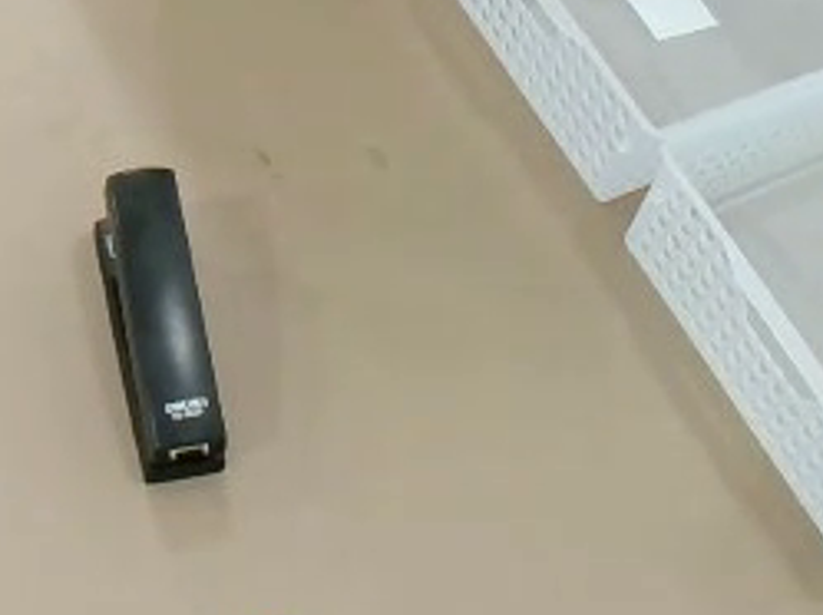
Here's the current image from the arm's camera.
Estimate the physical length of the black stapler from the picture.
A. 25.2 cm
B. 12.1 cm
B
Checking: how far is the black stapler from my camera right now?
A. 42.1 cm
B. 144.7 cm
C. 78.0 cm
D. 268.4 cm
A
